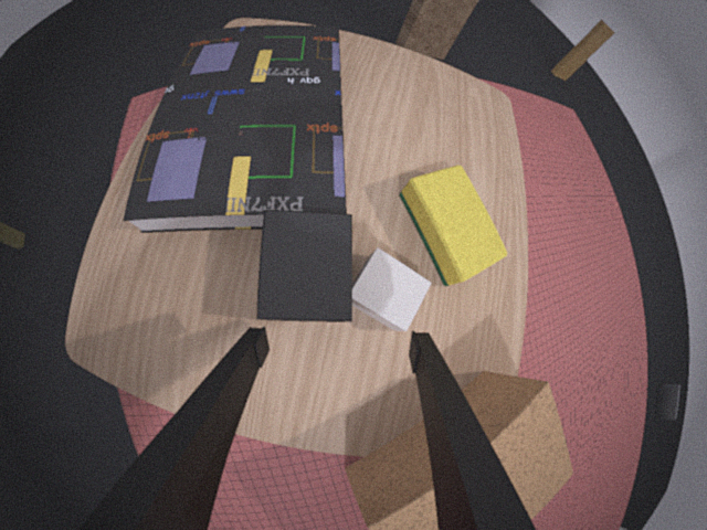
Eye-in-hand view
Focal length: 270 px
[request] The spot at (294, 442) — depth? I need it in inches. Answer in a sentence.
[reply] The spot at (294, 442) sits about 6.6in away.
[request] Tell me how far into the scene the spot at (355, 131) sits, measured from the camera. I need it in inches. Answer in a sentence.
[reply] I'd estimate 9.1in.
[request] Find the depth of the spot at (328, 251). I need it in inches. Tell me briefly.
[reply] Depth: 6.3in.
[request] The book at (244, 133) is less than 11in from camera, true? True or false?
[reply] True
